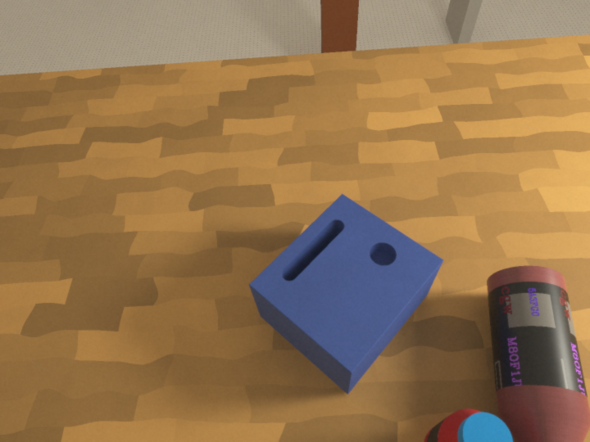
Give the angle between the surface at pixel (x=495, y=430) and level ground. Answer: ~0 deg
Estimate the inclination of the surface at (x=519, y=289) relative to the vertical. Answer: ~59 deg
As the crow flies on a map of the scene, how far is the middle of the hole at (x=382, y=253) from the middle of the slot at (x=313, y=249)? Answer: ~0.06 m
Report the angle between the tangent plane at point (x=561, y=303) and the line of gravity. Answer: ~59 deg
